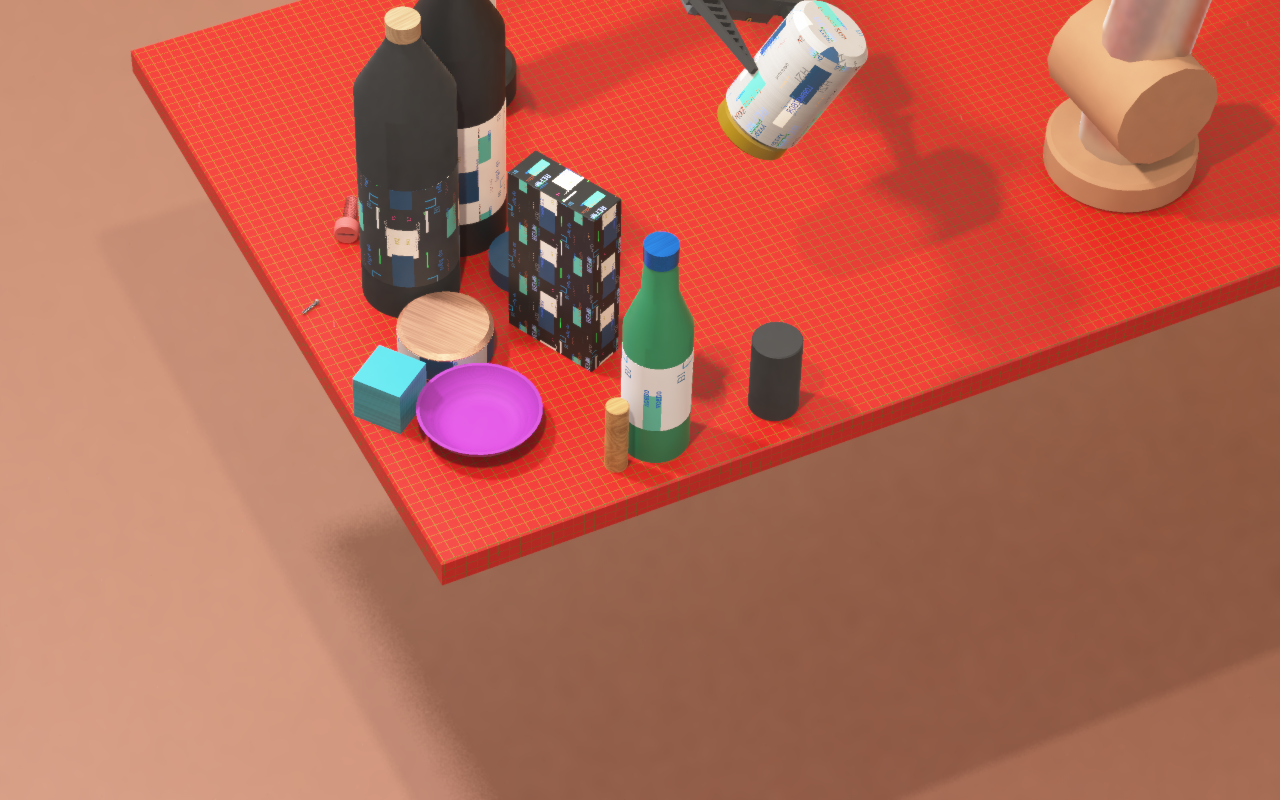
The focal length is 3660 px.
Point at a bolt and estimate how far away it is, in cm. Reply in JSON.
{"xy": [348, 222], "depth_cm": 329.4}
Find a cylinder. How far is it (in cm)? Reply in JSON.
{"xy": [616, 434], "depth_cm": 308.7}
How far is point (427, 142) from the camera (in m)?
3.097
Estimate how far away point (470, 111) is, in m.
3.175
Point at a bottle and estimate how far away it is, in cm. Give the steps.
Pixel: (406, 169)
Edge pixels: (356, 163), (457, 160)
Size in pixels = √((457 − 356)² + (163 − 160)²) = 101 px
Physical size ≈ 8.6 cm
Distance from the camera = focal length × physical size ÷ size in pixels = 3660 × 8.6 ÷ 101 = 311.6 cm
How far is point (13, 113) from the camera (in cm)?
461.8
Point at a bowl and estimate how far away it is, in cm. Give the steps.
Pixel: (479, 409)
Edge pixels: (416, 410), (542, 410)
Size in pixels = 542 − 416 = 126 px
Physical size ≈ 10.8 cm
Distance from the camera = focal length × physical size ÷ size in pixels = 3660 × 10.8 ÷ 126 = 313.7 cm
